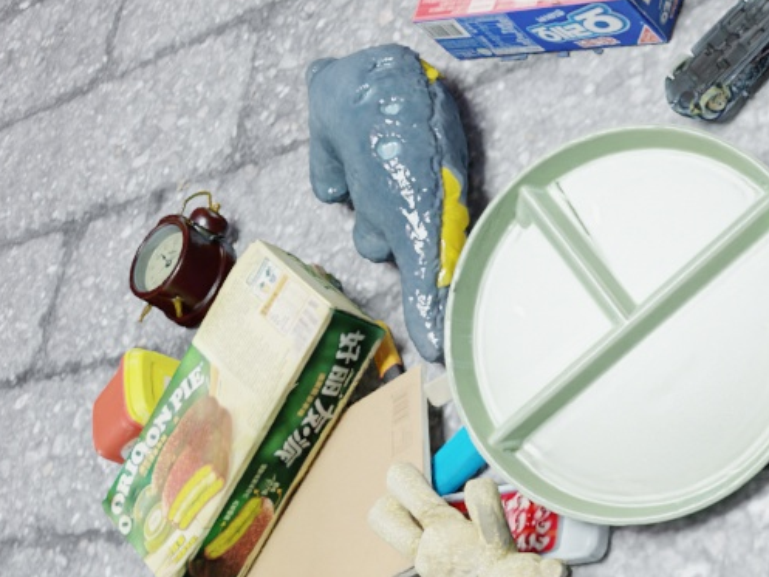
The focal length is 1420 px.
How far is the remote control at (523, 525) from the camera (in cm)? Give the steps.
Opposite edges: (448, 495), (602, 560)
Actual size across the view ≈ 10.4 cm
Size in pixels = √((602 - 448)² + (560 - 495)²) = 167 px
Distance from the camera = focal length × actual size / size in pixels = 1420 × 10.4 / 167 = 88.4 cm
